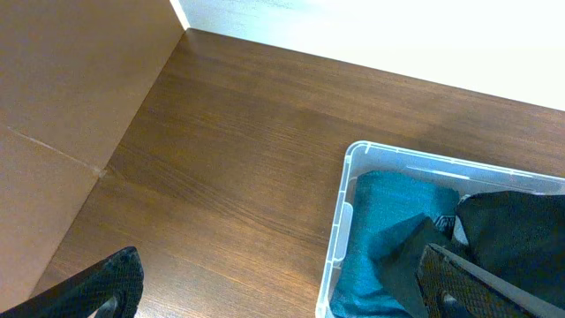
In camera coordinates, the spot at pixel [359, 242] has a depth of 44.5 cm.
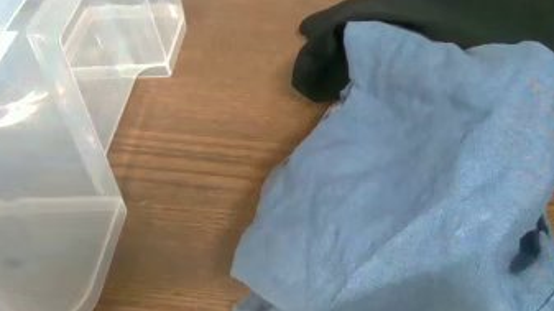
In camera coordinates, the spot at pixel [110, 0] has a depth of 27.9 cm.
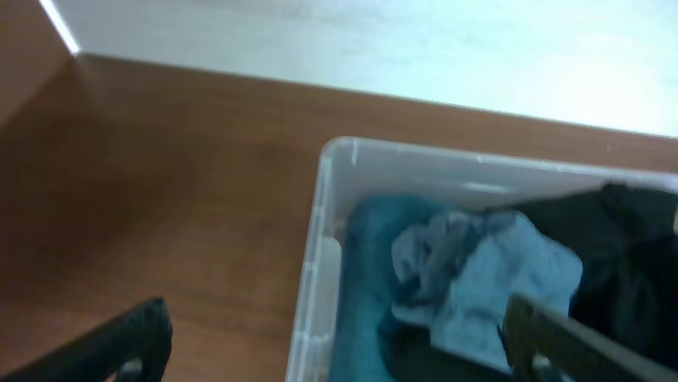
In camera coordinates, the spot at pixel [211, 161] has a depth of 48.7 cm.
